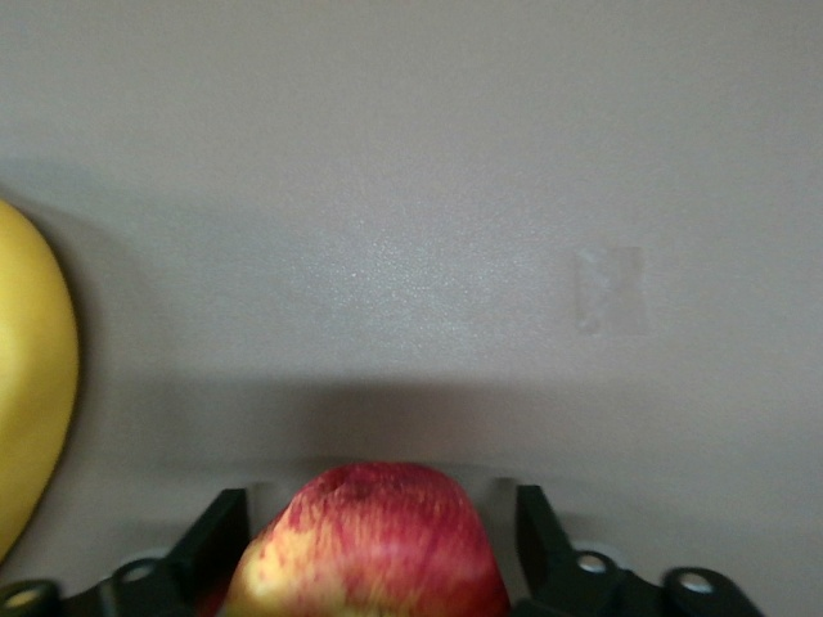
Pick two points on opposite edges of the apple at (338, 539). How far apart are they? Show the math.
Physical size ~ 5.7 cm
Edges: (255, 539), (488, 539)
Size in the image = 488 - 255 = 233 px
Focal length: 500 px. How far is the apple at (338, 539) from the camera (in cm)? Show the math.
Depth = focal length * physical size / size in the image = 500 * 5.7 / 233 = 12.2 cm
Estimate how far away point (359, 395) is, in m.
0.16
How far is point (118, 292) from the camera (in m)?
0.16
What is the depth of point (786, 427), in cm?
16.1
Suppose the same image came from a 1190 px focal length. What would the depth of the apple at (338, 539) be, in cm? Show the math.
Depth = focal length * physical size / size in the image = 1190 * 5.7 / 233 = 29.1 cm
